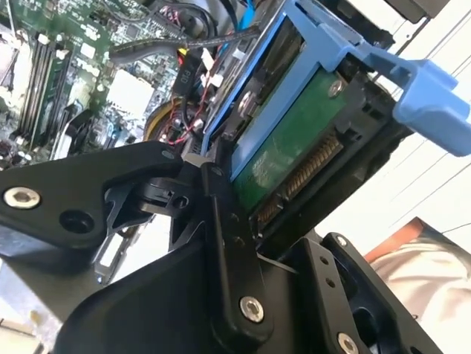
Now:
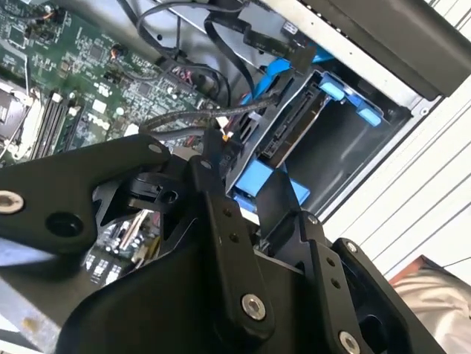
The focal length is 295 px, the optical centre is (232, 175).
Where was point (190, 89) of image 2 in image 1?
[179, 32]
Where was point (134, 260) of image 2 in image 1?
hidden
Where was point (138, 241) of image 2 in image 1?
hidden
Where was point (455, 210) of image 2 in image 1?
[453, 170]
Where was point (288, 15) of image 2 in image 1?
out of view
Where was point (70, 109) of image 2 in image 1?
[58, 52]
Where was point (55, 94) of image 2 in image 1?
[41, 35]
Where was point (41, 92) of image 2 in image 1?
[29, 34]
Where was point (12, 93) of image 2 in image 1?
out of view
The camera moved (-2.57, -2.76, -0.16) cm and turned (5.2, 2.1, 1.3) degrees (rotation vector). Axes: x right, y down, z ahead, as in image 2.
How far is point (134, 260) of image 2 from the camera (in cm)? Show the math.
Match in image 1: hidden, so can't triangulate
Depth by eye ~ 43.4 cm
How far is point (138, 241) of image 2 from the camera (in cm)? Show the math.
Match in image 1: hidden, so can't triangulate
Depth by eye ~ 41.8 cm
